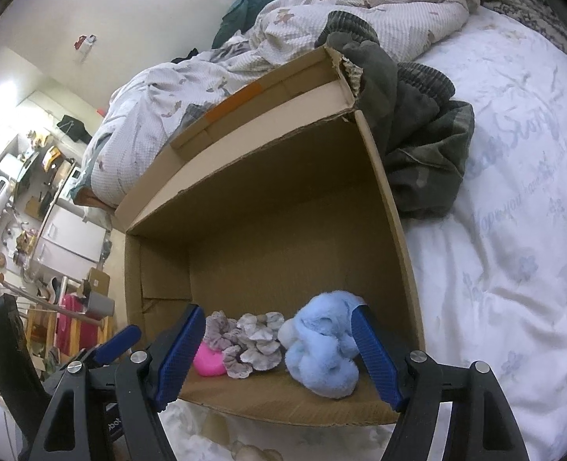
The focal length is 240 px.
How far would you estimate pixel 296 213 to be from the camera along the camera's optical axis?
0.842ft

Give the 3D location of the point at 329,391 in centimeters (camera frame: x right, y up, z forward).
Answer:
(3.0, -10.4, 12.9)

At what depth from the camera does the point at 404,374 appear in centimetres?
6.3

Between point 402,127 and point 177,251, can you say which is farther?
point 177,251

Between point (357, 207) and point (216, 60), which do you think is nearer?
point (357, 207)

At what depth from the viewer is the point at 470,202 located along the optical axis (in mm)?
184

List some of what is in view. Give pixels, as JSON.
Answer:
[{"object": "bed", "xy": [516, 249]}]

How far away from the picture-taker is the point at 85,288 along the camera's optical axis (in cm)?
137.8

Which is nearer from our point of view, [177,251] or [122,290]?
[177,251]

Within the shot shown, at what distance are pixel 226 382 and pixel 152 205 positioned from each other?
0.691ft

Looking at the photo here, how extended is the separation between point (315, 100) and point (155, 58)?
1605mm

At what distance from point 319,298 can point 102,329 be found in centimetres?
166.8

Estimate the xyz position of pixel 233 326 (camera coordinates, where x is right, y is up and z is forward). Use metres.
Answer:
(-0.058, -0.110, 0.258)

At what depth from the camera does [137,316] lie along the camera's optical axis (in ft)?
0.758

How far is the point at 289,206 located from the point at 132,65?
169.9 cm

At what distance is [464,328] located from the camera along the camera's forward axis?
5.68 inches

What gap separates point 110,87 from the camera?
1.140m

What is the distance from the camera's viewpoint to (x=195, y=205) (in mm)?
224
